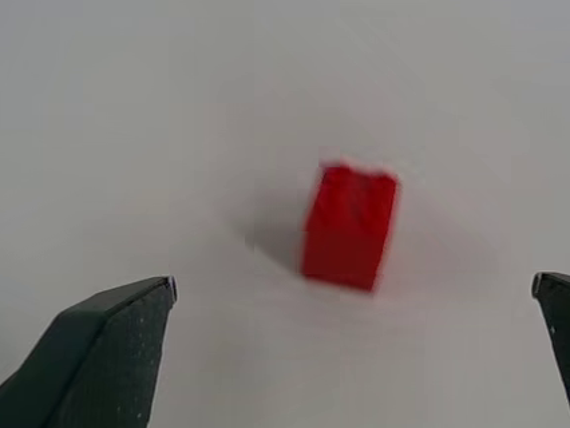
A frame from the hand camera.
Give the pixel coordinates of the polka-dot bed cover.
Not found.
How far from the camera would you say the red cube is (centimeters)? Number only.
18.0
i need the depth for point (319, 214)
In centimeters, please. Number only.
18.4
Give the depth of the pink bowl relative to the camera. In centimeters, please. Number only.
Pink bowl not visible.
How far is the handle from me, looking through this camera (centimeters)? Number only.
Handle not visible.
